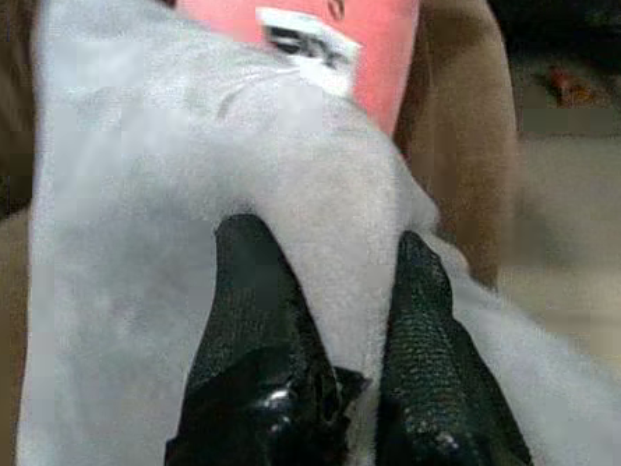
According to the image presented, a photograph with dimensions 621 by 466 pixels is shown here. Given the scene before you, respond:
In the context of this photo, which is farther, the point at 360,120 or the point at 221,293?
the point at 360,120

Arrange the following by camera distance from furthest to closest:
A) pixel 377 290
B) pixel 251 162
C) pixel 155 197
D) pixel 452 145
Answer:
1. pixel 452 145
2. pixel 155 197
3. pixel 251 162
4. pixel 377 290

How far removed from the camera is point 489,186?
1.561ft

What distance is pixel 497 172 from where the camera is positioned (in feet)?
1.561

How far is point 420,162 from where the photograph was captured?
19.67 inches

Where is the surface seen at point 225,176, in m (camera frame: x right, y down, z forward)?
(-0.014, -0.009, 0.091)

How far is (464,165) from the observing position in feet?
1.582

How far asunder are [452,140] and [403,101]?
0.193ft

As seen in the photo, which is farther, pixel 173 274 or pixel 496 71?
pixel 496 71

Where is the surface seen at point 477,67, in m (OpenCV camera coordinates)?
(0.147, -0.146, 0.502)

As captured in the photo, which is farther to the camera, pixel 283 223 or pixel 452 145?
pixel 452 145

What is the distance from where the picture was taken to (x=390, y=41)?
438 mm

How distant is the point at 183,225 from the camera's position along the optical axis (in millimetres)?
107

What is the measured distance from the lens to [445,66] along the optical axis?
0.508 meters

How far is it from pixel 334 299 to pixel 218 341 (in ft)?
0.044

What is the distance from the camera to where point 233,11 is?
469 mm

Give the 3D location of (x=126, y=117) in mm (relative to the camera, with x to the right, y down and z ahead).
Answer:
(-42, -26, 125)

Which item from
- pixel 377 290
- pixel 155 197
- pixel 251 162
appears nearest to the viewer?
pixel 377 290

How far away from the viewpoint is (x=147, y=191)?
11.3 cm

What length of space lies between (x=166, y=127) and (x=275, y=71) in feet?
0.079

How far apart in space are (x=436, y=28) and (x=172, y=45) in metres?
0.435

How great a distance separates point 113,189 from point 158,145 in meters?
0.019
